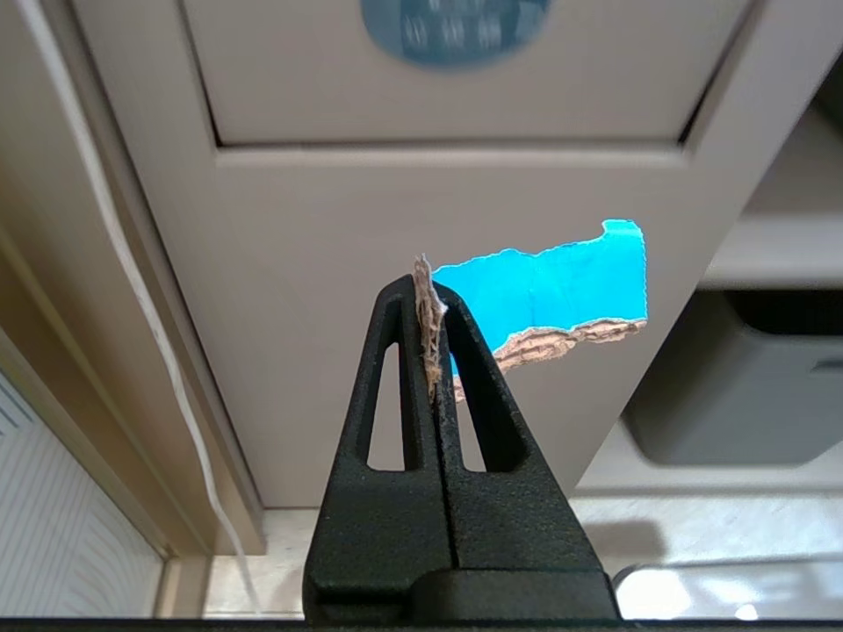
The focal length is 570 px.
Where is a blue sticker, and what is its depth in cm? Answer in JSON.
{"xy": [444, 33], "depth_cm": 30.3}
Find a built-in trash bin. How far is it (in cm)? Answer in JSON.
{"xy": [784, 365], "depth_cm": 55.6}
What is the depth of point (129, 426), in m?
0.527
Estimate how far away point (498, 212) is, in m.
0.384
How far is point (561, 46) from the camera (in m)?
0.307
